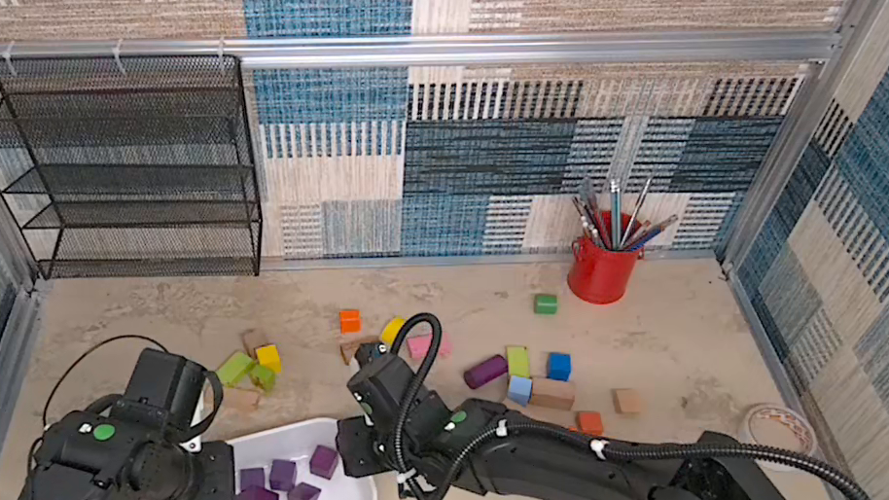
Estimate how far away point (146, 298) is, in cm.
119.3
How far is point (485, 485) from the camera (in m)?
0.657
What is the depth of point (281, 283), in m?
1.213
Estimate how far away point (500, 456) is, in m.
0.634
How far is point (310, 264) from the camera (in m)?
1.261
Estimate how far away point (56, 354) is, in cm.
111.9
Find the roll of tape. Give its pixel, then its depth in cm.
(769, 425), 102.3 cm
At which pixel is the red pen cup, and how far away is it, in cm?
(600, 276), 116.8 cm
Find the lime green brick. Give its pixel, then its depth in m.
(235, 367), 1.088 m
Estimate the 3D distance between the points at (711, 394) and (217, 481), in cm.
73.7
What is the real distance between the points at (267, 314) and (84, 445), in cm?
64.0
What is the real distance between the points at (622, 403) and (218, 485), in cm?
61.2
